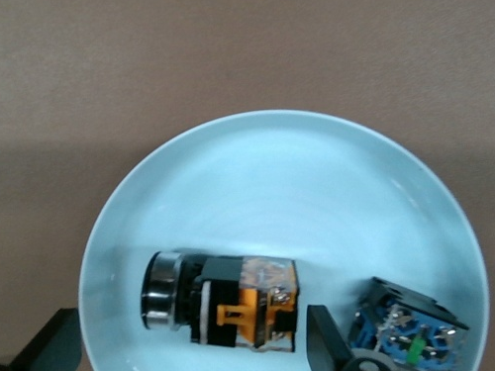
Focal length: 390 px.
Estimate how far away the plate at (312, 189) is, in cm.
17.0
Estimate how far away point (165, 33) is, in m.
0.180
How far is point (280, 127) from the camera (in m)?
0.172
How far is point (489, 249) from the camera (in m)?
0.180
